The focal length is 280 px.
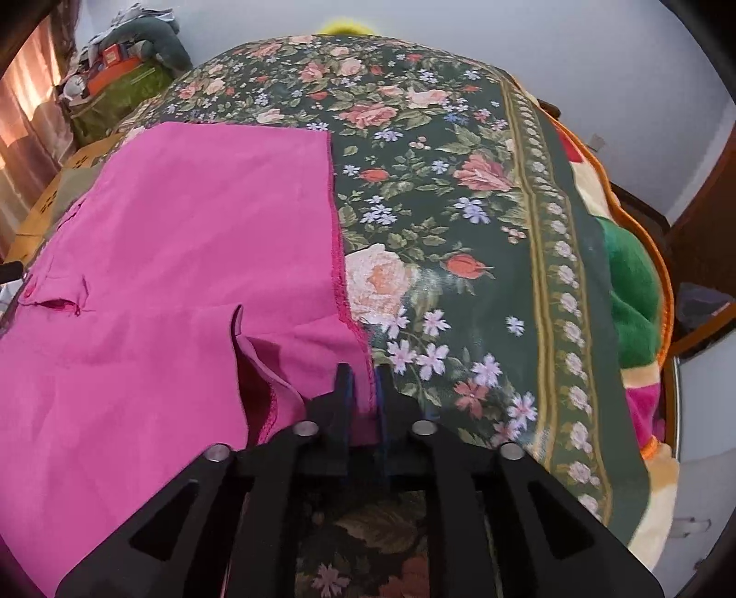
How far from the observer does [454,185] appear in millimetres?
196

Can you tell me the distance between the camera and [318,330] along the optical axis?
11.9 centimetres

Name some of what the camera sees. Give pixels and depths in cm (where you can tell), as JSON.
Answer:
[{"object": "colourful blanket", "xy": [630, 285]}, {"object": "pink pants", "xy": [184, 230], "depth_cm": 15.4}]

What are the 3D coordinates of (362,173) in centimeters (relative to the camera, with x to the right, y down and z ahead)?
(0.2, -11.1, 22.2)

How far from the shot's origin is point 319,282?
0.459ft

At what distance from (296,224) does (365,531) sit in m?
0.168

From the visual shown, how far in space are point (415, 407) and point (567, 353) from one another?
0.086 m

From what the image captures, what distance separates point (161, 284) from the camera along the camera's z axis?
13.3cm

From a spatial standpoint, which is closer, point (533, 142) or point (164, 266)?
point (164, 266)

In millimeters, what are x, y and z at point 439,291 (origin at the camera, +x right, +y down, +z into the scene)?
(39, -7, 137)

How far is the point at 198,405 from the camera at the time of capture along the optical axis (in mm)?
101

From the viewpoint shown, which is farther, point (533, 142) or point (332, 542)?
point (533, 142)

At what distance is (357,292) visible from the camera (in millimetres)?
147

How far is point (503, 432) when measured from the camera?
0.316 feet

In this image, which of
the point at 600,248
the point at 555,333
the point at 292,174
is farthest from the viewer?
the point at 292,174

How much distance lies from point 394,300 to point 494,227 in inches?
3.20

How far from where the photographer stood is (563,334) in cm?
11.6

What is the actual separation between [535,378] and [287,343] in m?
0.109
